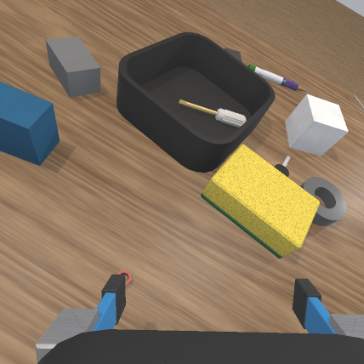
- Relative to the camera, is the sponge at (262, 201) nearer than the bin at (196, 82)?
- yes
- Which one's further back, the key at (283, 167) or the nut at (128, 275)?
- the key
- Of pixel (340, 119) and the block at (6, 117), which lies nearer to the camera?
- the block at (6, 117)
- Work out which of the screwdriver at (220, 114) and pixel (363, 312) is closer to the camera.
- pixel (363, 312)
- Need depth of pixel (36, 226) from the camera. Give it in inches.
- 9.5 in
